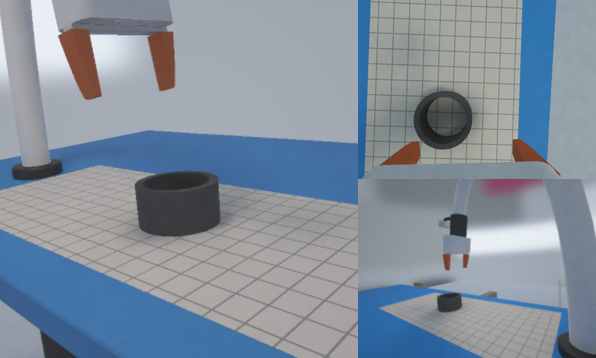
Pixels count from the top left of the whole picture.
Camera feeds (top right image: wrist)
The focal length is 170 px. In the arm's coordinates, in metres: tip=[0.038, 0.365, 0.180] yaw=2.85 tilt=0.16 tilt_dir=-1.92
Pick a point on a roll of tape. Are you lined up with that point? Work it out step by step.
Roll of tape: pixel (428, 131)
Going straight down, the gripper lands at: (468, 126)
Offset right in the picture ≈ -0.072 m
Offset up in the picture ≈ -0.011 m
Picture right, in the arm's axes = (cos(yaw), sin(yaw)) = (cos(2.85), sin(2.85)) = (-0.958, 0.287)
Picture up, in the arm's axes = (-sin(yaw), cos(yaw)) = (-0.287, -0.958)
Move = offset right × picture right + offset up × picture up = -0.072 × (-0.958, 0.287) + (-0.011) × (-0.287, -0.958) = (0.072, -0.010) m
Target = tip + move = (0.038, 0.365) + (0.072, -0.010) = (0.110, 0.355) m
Distance to move = √(0.072² + (-0.010)²) = 0.073 m
Lined up (within 0.02 m)? 0.073 ≥ 0.02, so no
